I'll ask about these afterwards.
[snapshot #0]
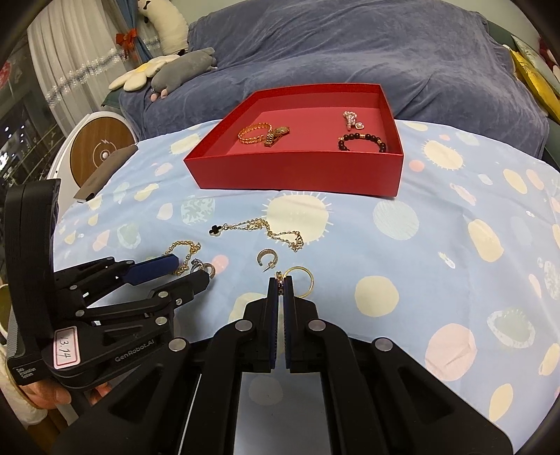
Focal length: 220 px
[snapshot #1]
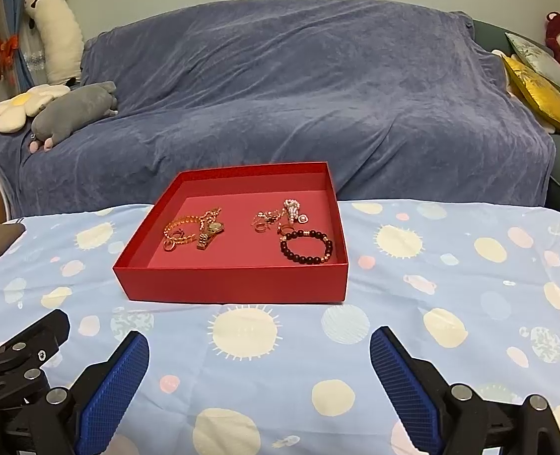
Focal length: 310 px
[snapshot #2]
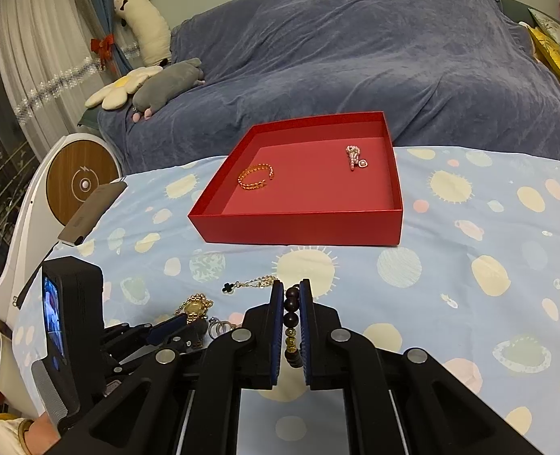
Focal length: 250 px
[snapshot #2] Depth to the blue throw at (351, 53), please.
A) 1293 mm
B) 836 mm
B
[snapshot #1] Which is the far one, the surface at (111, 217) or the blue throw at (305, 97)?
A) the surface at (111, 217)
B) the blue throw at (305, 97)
B
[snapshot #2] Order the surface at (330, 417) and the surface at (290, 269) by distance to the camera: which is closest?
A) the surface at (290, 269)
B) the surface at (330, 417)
B
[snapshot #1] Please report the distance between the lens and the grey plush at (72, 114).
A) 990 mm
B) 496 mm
A
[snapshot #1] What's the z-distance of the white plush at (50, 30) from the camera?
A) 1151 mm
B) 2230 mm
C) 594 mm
A
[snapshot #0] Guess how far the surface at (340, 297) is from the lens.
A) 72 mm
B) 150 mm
B
